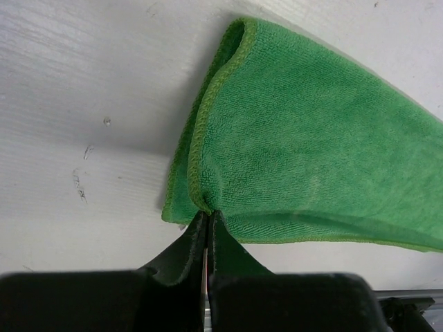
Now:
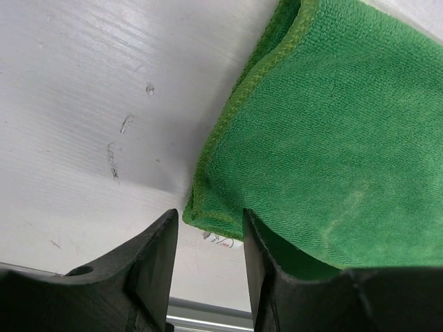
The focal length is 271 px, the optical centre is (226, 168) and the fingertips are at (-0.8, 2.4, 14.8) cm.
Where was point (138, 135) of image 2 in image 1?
[100, 159]
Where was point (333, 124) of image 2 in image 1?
[279, 119]
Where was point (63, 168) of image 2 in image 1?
[31, 197]
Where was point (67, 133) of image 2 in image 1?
[33, 166]
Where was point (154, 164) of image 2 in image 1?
[117, 181]
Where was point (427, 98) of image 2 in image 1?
[341, 93]
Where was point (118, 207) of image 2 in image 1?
[87, 223]
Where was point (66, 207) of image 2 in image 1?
[36, 231]
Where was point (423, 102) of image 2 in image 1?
[339, 96]
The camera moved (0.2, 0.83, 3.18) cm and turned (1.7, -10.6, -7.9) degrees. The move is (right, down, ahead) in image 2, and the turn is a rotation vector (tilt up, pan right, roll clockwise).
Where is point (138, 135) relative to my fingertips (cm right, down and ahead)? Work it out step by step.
In image 1: (100, 159)
Lens distortion: small
Corrected for the turn = (100, 159) rotated by (-1.7, 10.6, 7.9) degrees = (158, 155)
Parallax in x = 158 − 138 = 20 px
Pixels from centre = 158 − 226 = -68 px
Depth = (focal length × move right − pixels from centre × move ahead) / parallax = (271 × 0.2 − (-68) × 3.18) / 20 = (54.2 − (-216.24)) / 20 = 270.44 / 20 = 13.5 cm
Right of the camera = (x − centre x) × depth / focal length = (138 − 226) × 13.5 / 271 = -4.4 cm
Down from the camera = (y − centre y) × depth / focal length = (135 − 168) × 13.5 / 271 = -1.6 cm
Offset = (right, down, depth) − fingertips = (-4.4, -1.6, 13.5) − (-0.8, 2.4, 14.8) = (-3.6, -4.0, -1.3) cm
Is that point where the fingertips would close? no
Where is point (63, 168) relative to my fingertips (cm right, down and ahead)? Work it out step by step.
In image 1: (31, 197)
Lens distortion: small
Corrected for the turn = (31, 197) rotated by (-1.7, 10.6, 7.9) degrees = (96, 181)
Parallax in x = 96 − 63 = 33 px
Pixels from centre = 96 − 226 = -130 px
Depth = (focal length × move right − pixels from centre × move ahead) / parallax = (271 × 0.2 − (-130) × 3.18) / 33 = (54.2 − (-413.4)) / 33 = 467.6 / 33 = 14.2 cm
Right of the camera = (x − centre x) × depth / focal length = (63 − 226) × 14.2 / 271 = -8.5 cm
Down from the camera = (y − centre y) × depth / focal length = (168 − 168) × 14.2 / 271 = 0.0 cm
Offset = (right, down, depth) − fingertips = (-8.5, 0.0, 14.2) − (-0.8, 2.4, 14.8) = (-7.7, -2.4, -0.6) cm
Is that point where the fingertips would close? no
